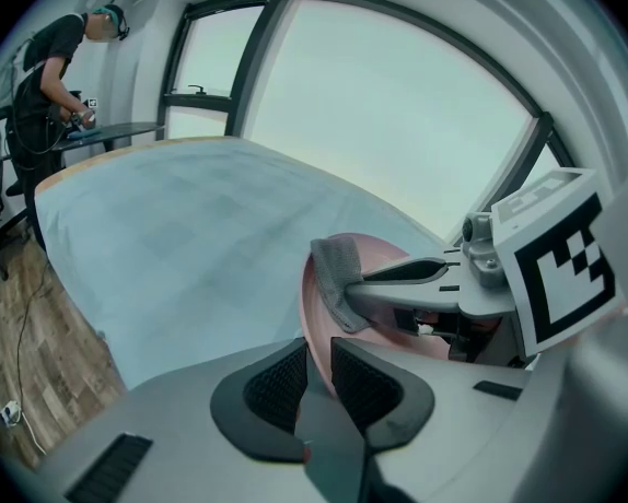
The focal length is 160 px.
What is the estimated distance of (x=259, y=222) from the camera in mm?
221

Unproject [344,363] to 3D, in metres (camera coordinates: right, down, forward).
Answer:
(0.018, 0.069, 0.088)

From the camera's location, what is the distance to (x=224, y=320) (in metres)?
0.112

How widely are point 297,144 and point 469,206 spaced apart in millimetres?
1087

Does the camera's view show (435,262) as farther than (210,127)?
No

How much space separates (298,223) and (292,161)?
46.2cm

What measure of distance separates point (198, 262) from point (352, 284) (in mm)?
148

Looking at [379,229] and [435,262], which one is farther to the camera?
[379,229]

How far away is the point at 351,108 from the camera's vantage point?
0.707 meters

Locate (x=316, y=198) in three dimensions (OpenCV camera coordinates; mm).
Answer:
(6, -122, 369)

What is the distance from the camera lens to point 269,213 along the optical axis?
24.8cm

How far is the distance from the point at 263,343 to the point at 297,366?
36 millimetres

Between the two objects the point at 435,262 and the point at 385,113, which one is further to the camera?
the point at 385,113

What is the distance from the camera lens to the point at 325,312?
0.149 metres

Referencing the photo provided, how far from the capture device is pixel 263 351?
0.267 ft

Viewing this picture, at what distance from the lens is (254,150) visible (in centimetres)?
54.5

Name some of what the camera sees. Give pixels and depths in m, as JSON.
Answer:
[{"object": "cloth", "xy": [336, 272], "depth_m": 0.157}]

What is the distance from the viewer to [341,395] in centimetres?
8.6
